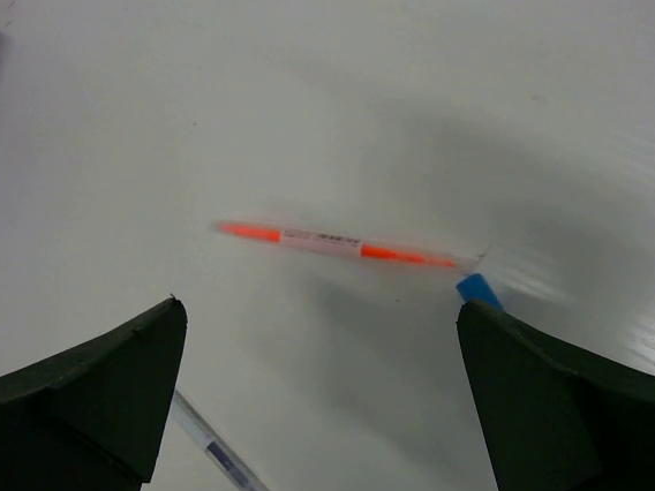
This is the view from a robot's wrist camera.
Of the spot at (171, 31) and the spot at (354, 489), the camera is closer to the spot at (354, 489).
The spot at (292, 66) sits 258 mm from the camera.
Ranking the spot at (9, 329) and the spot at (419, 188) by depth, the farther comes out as the spot at (9, 329).
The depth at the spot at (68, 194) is 349 mm.
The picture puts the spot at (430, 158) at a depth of 216 mm.
